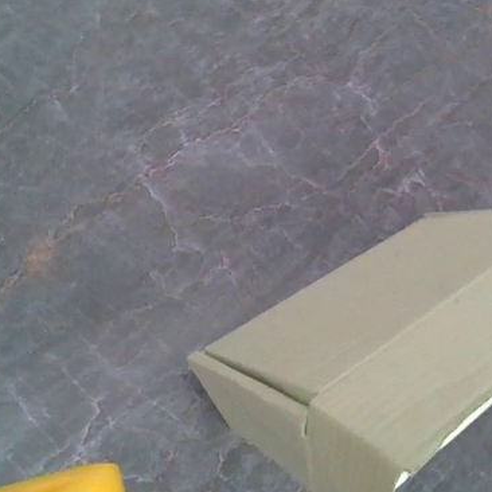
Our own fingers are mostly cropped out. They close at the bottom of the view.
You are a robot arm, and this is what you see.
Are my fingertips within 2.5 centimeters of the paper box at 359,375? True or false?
false
